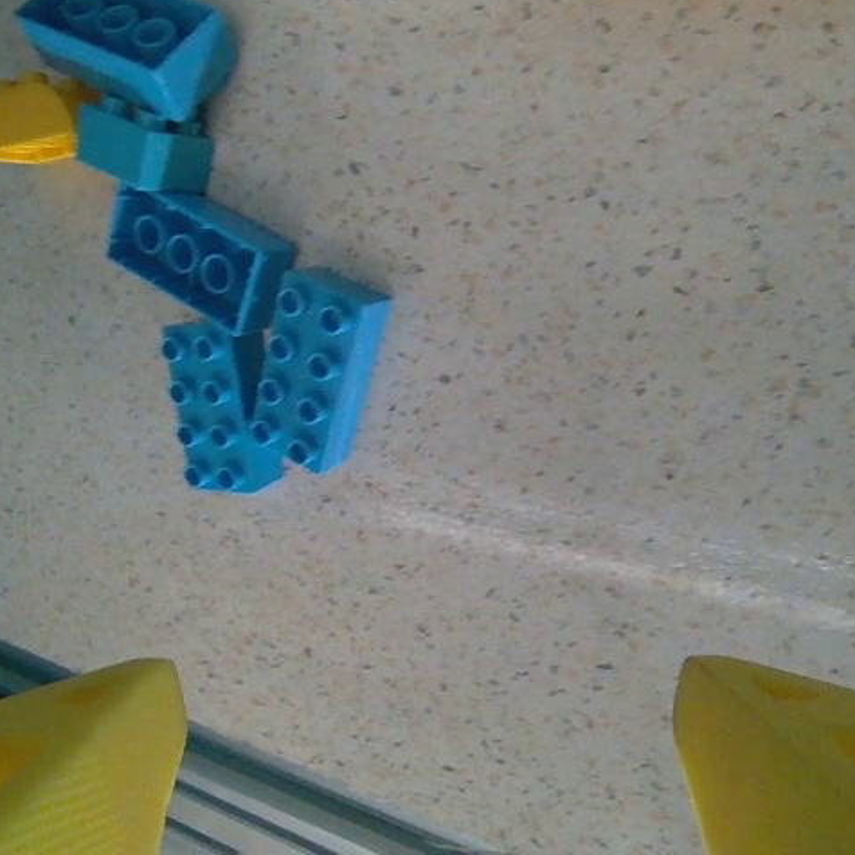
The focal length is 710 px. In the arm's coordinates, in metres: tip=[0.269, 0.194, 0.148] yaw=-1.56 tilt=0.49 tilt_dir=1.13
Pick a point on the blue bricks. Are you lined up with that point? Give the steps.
Blue bricks: at (269, 378)
Spot straight below the gripper: (621, 437)
Gap right in the image ≈ -0.112 m
Gap up in the image ≈ 0.014 m
Image right, in the arm's axes = (cos(yaw), sin(yaw)) = (cos(-1.56), sin(-1.56)) = (0.011, -1.000)
Image up, in the arm's axes = (-sin(yaw), cos(yaw)) = (1.000, 0.011)
Move = gap right * image right + gap up * image up = -0.112 * (0.011, -1.000) + 0.014 * (1.000, 0.011) = (0.013, 0.112) m
Goal = tip + move = (0.269, 0.194) + (0.013, 0.112) = (0.282, 0.306) m
Distance to move = sqrt(0.013^2 + 0.112^2) = 0.113 m
Lined up (within 0.02 m)? 0.113 >= 0.02, so no
